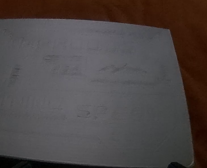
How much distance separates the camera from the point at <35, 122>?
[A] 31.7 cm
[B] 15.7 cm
[B] 15.7 cm
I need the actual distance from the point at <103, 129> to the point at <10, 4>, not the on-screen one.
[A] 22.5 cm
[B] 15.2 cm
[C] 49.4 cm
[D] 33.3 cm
[D] 33.3 cm
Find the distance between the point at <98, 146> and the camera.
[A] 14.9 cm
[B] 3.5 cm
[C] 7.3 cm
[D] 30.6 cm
[A] 14.9 cm
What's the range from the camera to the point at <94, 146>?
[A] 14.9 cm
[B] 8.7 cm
[A] 14.9 cm
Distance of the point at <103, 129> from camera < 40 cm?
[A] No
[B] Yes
[B] Yes
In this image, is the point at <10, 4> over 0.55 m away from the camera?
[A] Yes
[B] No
[B] No
